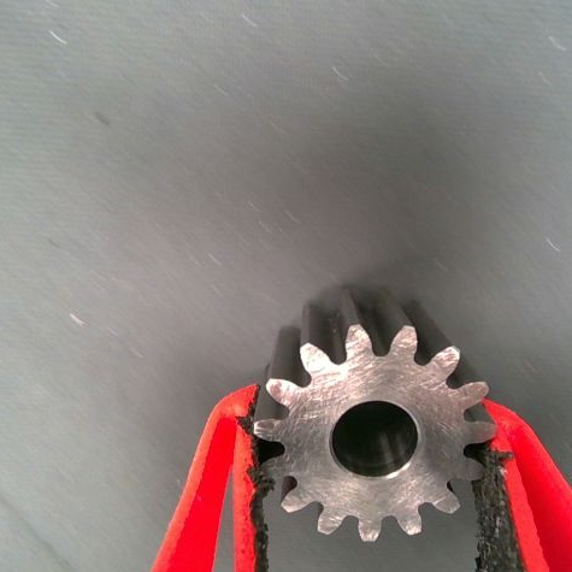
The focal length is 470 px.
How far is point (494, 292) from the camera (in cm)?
9.7
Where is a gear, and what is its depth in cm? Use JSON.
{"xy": [376, 434], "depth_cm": 8.5}
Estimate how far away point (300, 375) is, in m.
0.077
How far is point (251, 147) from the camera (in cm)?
8.8
